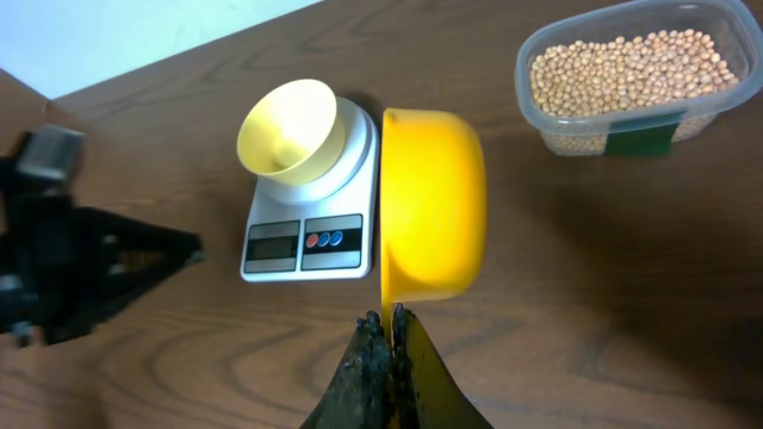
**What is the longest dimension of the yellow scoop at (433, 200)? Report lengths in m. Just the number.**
0.053

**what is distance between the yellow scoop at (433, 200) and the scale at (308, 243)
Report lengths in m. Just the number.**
0.317

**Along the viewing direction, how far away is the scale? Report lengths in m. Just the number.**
0.399

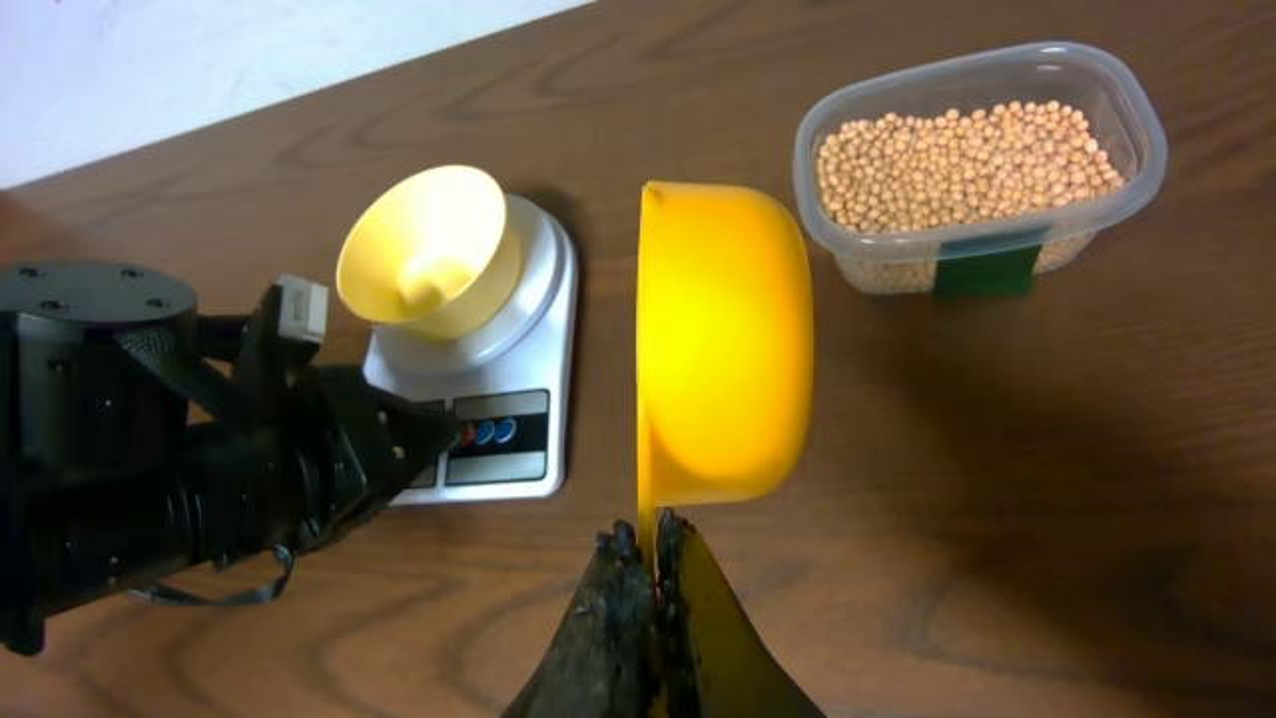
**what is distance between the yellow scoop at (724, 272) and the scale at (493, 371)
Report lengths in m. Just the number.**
0.324

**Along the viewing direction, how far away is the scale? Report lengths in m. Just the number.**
0.406

